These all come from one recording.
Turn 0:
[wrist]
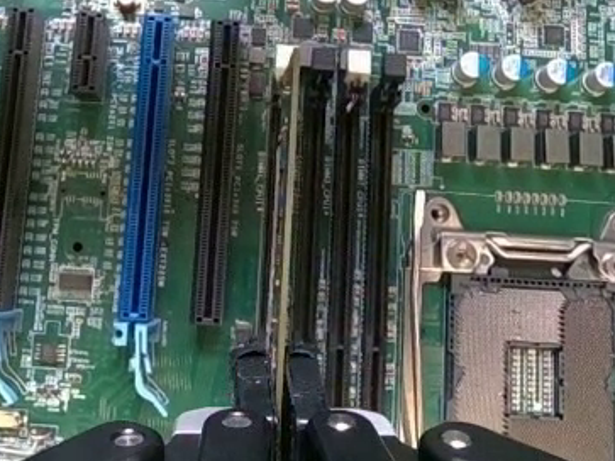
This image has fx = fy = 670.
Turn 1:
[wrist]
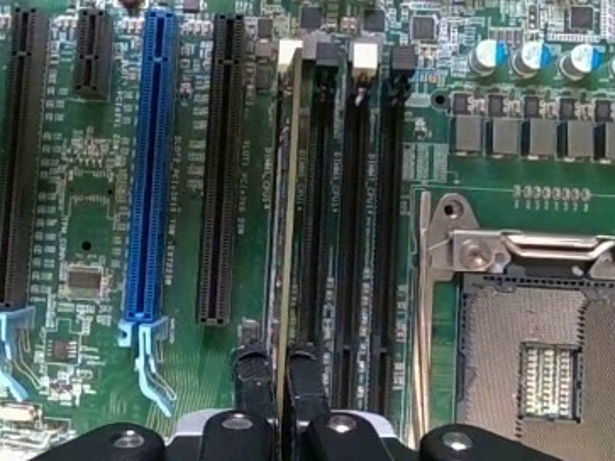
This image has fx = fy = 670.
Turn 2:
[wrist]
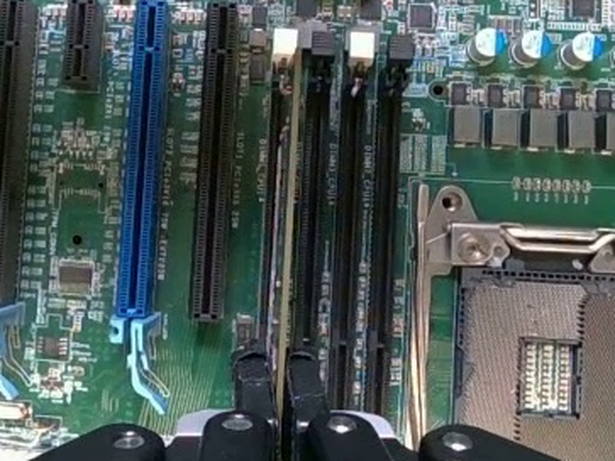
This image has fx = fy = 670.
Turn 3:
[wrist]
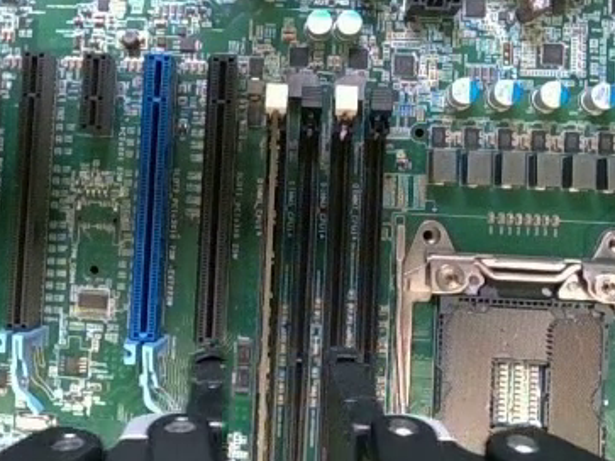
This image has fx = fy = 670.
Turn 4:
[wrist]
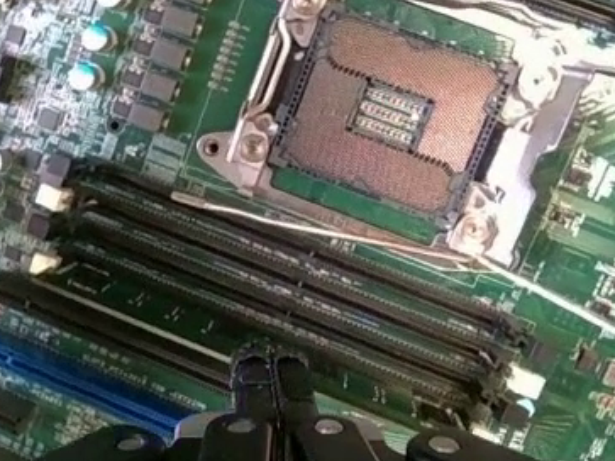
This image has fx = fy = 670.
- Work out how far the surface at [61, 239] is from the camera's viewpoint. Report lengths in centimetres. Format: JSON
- {"answer_cm": 20.2}
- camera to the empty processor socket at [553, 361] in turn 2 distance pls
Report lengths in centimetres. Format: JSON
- {"answer_cm": 19.7}
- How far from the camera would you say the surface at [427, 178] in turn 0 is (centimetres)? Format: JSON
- {"answer_cm": 20.9}
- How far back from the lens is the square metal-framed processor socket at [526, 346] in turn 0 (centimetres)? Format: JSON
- {"answer_cm": 20.7}
